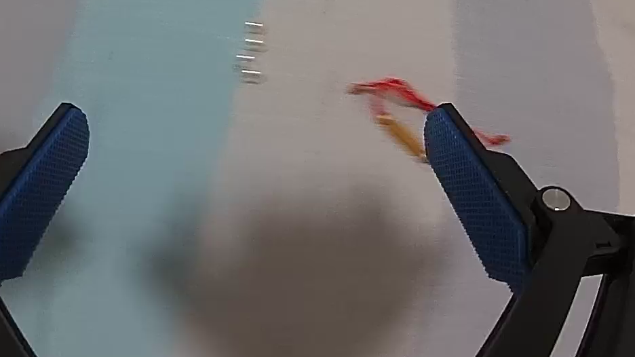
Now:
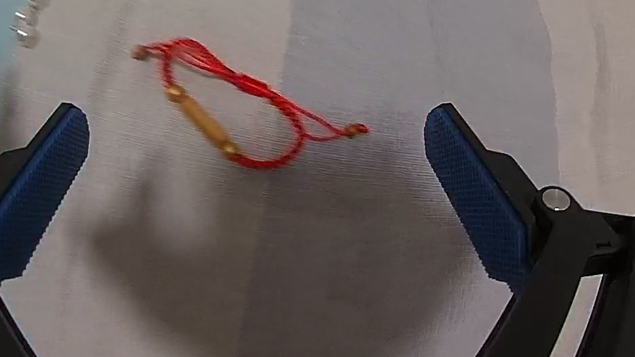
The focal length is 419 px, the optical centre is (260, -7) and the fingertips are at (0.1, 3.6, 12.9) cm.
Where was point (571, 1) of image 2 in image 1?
[626, 53]
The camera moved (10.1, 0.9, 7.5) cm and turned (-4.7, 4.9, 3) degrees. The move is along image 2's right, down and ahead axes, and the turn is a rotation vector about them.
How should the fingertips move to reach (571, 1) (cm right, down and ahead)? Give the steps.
In image 1: (626, 53)
Lens distortion: too large to triangulate
Depth by eye ≈ 20.4 cm
Right of the camera ≈ 18.9 cm
Down from the camera ≈ 0.4 cm
From the fingertips = (right, down, depth) - fingertips = (18.9, 0.4, 20.4) - (0.1, 3.6, 12.9) = (18.8, -3.2, 7.5) cm
Between the fingers? no
